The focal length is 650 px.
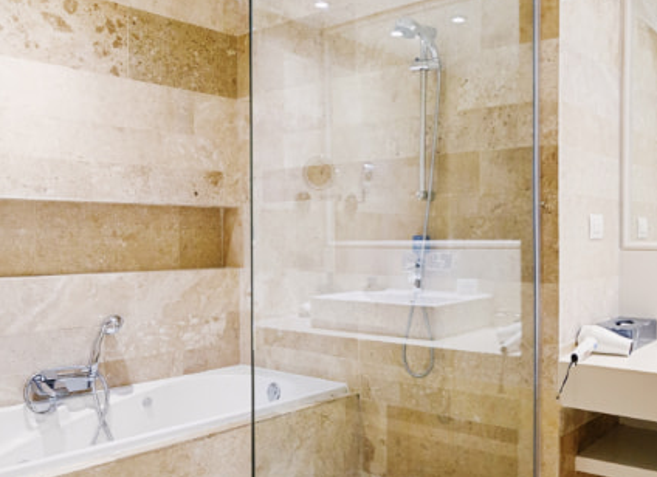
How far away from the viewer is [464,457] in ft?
6.31

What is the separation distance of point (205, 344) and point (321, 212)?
2245 mm

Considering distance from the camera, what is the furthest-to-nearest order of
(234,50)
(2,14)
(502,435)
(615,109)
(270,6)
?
(234,50), (2,14), (615,109), (502,435), (270,6)

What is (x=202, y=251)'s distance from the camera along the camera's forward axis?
3610mm

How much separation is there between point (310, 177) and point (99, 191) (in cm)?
198

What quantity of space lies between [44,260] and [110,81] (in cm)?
85

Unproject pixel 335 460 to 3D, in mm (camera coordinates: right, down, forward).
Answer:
(26, 512, 1495)

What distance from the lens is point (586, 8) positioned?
7.45 ft

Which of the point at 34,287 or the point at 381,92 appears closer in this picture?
the point at 381,92

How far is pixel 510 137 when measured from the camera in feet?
6.88

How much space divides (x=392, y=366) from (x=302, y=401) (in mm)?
348

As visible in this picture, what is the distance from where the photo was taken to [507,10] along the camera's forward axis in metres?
2.09

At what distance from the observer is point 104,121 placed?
319 cm

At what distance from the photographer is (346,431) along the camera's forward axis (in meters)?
1.54

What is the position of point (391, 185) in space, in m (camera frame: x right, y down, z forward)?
(0.17, -0.14, 1.68)

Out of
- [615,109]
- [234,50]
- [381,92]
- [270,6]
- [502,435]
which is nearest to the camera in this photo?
[270,6]

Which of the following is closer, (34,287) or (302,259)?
(302,259)

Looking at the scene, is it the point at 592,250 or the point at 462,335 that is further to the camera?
the point at 592,250

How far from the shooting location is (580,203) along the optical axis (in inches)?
88.1

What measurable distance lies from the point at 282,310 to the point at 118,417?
2048 millimetres

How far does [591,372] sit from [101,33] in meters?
2.57

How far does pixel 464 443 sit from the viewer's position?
193 cm

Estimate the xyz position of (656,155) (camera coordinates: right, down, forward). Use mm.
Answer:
(1337, -341, 2438)
